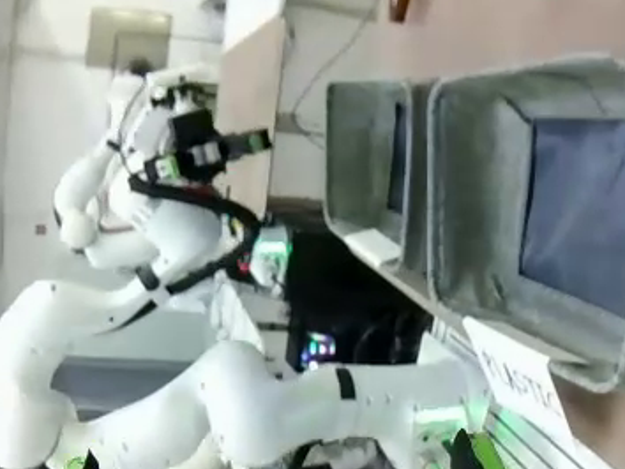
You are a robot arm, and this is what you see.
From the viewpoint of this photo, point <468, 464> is 13 cm away.
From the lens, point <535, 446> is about 76 cm away.
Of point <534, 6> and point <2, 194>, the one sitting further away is point <2, 194>.
